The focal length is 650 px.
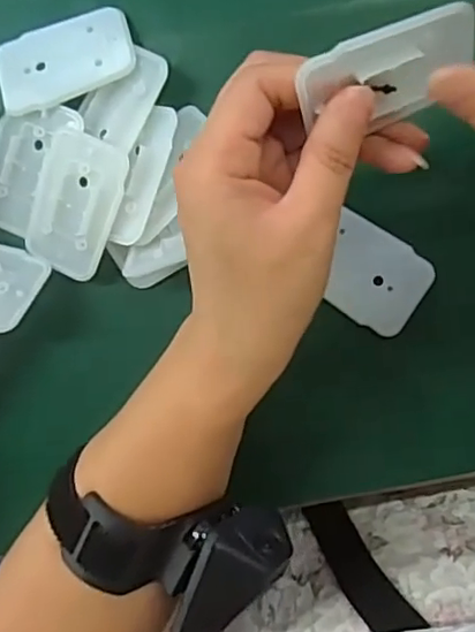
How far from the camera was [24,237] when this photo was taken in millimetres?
350

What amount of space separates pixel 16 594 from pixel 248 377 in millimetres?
144

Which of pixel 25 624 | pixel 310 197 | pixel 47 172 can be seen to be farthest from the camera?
pixel 47 172

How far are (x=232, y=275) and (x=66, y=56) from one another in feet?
0.577

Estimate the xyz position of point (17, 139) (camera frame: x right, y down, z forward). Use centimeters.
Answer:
(-10.8, -9.0, 34.0)

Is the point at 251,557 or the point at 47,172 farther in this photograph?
the point at 47,172

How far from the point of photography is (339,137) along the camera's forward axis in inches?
8.69

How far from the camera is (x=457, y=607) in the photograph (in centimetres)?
33.3

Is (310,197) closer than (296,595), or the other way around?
(310,197)

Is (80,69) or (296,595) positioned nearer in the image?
(80,69)

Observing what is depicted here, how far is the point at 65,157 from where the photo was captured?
0.327 meters

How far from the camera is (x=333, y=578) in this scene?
14.77 inches

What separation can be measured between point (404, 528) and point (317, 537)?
54 mm

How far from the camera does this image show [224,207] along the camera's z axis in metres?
0.222

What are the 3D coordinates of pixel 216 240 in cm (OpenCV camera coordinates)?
(-0.7, -2.7, 22.5)

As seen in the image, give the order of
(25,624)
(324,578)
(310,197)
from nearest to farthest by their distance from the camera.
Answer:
(310,197) → (25,624) → (324,578)

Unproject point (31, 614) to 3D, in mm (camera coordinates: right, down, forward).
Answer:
(-82, 121, 303)

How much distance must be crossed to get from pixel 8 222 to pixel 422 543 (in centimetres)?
27.8

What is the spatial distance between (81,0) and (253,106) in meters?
0.171

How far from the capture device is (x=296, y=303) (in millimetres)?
233

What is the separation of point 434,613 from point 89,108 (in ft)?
1.000

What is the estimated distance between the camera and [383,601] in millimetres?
347

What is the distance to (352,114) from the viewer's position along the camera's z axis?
0.723 feet
